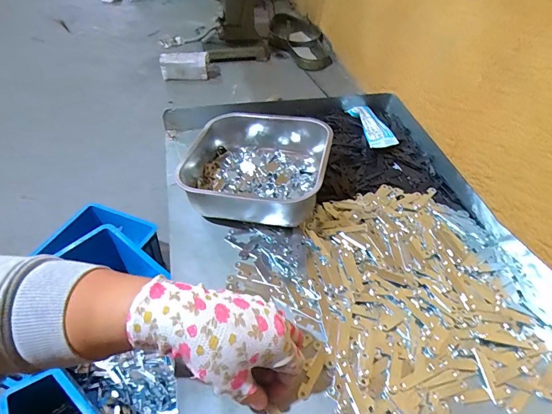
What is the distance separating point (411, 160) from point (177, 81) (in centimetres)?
200.1

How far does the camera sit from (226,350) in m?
0.275

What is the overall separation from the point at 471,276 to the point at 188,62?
218.0cm

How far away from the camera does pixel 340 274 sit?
0.417 metres

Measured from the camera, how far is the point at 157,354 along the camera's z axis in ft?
3.015

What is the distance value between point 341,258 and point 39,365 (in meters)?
0.304

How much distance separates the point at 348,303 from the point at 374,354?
0.056 m

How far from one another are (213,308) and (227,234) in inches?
7.14

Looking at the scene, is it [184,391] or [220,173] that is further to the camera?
[220,173]

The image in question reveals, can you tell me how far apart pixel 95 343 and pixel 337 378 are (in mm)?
208

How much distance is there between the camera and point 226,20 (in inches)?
94.29

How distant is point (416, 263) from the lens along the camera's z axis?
1.416 ft

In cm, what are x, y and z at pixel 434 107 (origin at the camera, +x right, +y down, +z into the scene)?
(70.5, -44.1, 167.0)

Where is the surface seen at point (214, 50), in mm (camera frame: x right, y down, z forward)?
(-389, -989, 2371)

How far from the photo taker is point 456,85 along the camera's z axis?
1552 millimetres

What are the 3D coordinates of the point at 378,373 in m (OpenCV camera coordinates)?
(0.095, 0.155, 0.348)

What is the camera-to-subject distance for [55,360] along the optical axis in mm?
299

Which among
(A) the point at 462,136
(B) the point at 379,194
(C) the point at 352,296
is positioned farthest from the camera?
(A) the point at 462,136

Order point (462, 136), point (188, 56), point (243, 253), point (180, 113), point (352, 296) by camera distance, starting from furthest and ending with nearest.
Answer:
point (188, 56) → point (462, 136) → point (180, 113) → point (243, 253) → point (352, 296)

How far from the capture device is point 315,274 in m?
0.419

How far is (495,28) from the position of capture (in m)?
1.325

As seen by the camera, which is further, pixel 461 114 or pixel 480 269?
pixel 461 114
